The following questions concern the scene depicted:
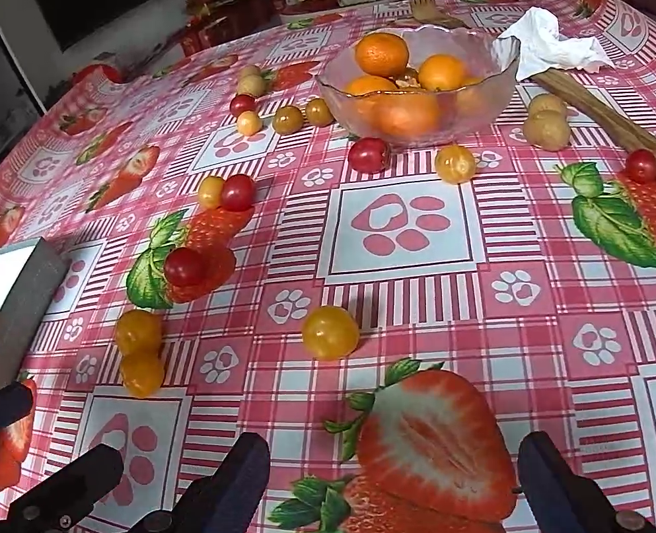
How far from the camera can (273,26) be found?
3.140 m

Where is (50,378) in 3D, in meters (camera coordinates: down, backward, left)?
(0.060, -0.206, 0.178)

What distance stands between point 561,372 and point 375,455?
7.4 cm

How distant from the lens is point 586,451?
0.104m

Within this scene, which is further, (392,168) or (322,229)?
(392,168)

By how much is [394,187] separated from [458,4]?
0.435 meters

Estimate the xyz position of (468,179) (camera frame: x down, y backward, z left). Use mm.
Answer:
(-48, -205, -73)

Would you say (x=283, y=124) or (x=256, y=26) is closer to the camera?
(x=283, y=124)

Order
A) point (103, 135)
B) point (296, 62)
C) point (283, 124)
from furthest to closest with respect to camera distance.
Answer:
point (103, 135) > point (296, 62) > point (283, 124)

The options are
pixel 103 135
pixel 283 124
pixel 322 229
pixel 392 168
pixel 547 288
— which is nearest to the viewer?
pixel 547 288

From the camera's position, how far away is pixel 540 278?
0.153 metres

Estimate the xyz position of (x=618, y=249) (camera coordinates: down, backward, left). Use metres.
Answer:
(-0.013, -0.151, -0.130)

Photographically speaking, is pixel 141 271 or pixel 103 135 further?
pixel 103 135

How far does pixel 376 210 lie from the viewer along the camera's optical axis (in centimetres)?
20.8

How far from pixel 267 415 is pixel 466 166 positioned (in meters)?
0.150

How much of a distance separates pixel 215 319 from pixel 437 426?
0.376 ft

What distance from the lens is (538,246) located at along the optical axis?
164 mm

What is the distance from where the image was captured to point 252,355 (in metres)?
0.169

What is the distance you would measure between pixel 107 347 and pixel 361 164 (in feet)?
0.574

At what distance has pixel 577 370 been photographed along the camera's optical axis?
12.3 cm

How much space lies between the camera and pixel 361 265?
0.611ft

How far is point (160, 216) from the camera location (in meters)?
0.272

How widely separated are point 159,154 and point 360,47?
208 mm
